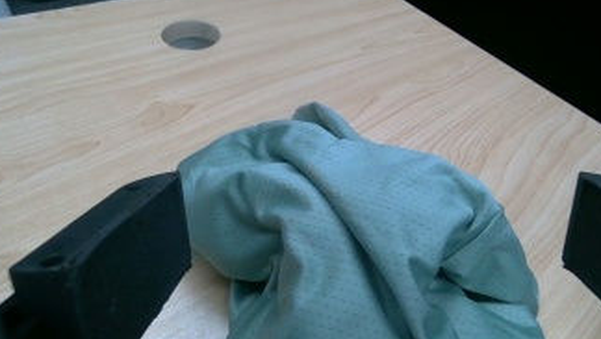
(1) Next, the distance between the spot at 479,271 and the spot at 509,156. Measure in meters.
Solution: 0.159
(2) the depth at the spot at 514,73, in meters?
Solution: 0.381
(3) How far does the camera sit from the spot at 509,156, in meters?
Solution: 0.299
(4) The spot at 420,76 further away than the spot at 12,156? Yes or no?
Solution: yes
